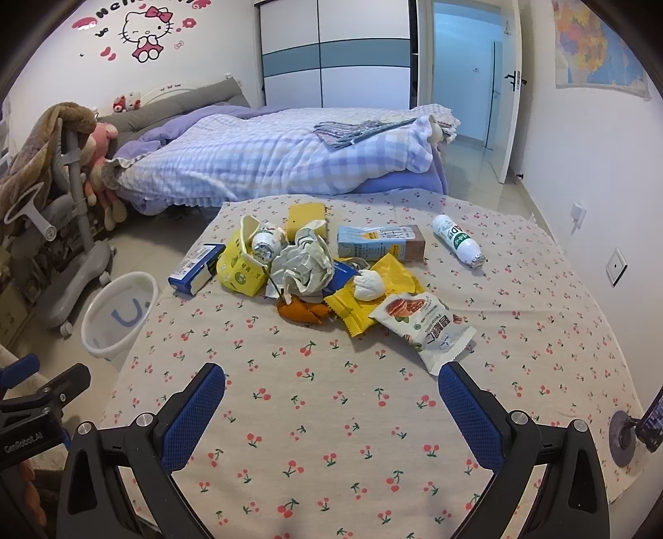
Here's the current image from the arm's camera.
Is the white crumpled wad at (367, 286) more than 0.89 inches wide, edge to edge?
yes

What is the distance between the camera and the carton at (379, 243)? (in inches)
12.9 inches

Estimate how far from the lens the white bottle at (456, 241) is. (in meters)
0.348 meters

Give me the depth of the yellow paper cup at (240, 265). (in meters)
0.287 meters

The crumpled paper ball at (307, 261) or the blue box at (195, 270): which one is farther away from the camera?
the blue box

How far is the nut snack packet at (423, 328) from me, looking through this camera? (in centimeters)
23.9 centimeters

